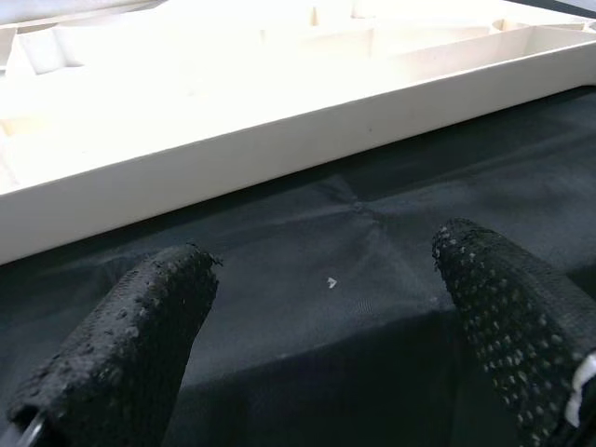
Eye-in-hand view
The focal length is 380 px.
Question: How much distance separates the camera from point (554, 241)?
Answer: 16.4 cm.

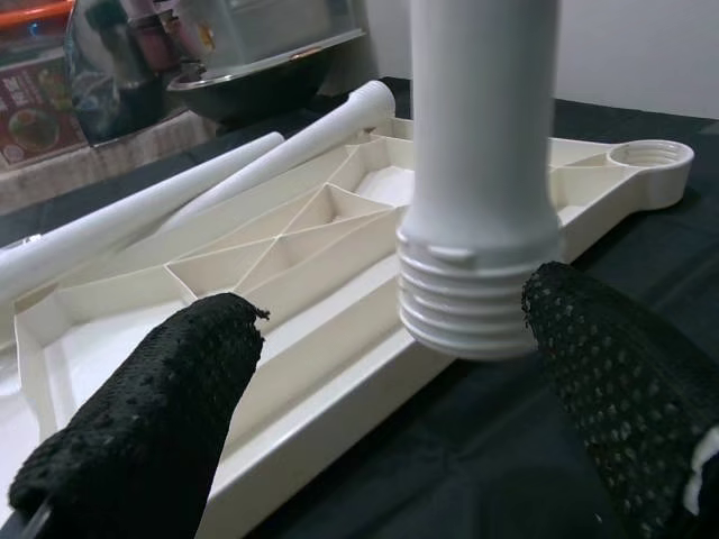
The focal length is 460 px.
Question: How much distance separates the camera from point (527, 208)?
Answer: 11.3 cm.

